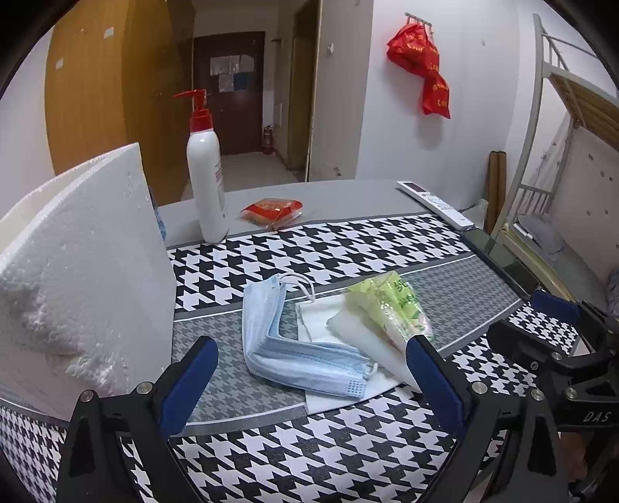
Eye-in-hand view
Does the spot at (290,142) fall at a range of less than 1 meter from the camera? No
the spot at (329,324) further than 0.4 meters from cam No
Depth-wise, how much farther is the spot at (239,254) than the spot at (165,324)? 0.108 meters
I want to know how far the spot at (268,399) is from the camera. 0.159 meters
